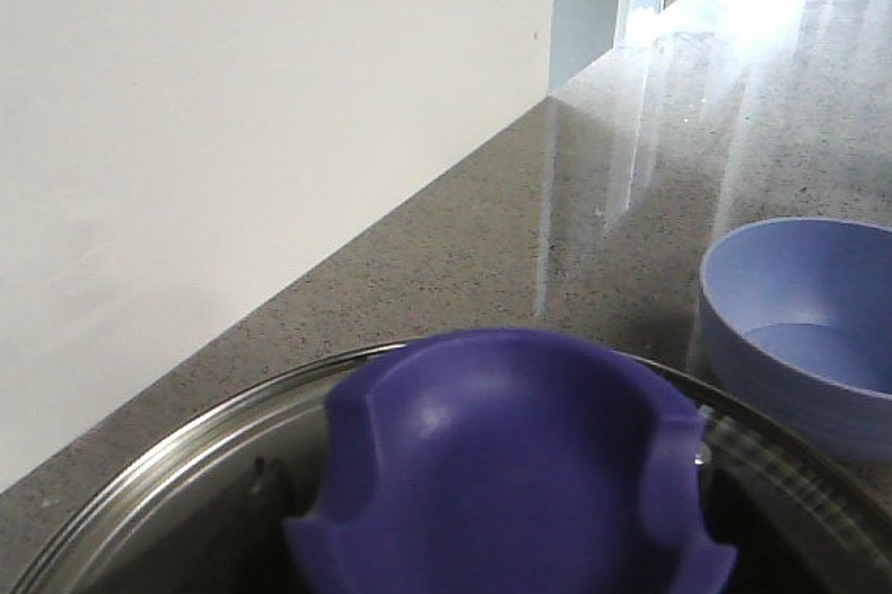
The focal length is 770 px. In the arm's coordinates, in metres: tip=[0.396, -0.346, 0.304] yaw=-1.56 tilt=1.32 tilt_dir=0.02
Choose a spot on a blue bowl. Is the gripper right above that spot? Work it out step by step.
Blue bowl: pixel (858, 332)
Spot straight below the gripper: (501, 517)
Offset right in the picture ~ 0.197 m
Offset up in the picture ~ 0.267 m
Picture right, in the arm's axes = (cos(yaw), sin(yaw)) = (cos(-1.56), sin(-1.56)) = (0.011, -1.000)
Picture up, in the arm's axes = (-sin(yaw), cos(yaw)) = (1.000, 0.011)
Move = offset right * picture right + offset up * picture up = 0.197 * (0.011, -1.000) + 0.267 * (1.000, 0.011) = (0.269, -0.194) m
Target = tip + move = (0.396, -0.346) + (0.269, -0.194) = (0.665, -0.540) m
Distance to move = sqrt(0.269**2 + (-0.194)**2) = 0.332 m
Lined up (within 0.02 m)? 0.332 >= 0.02, so no
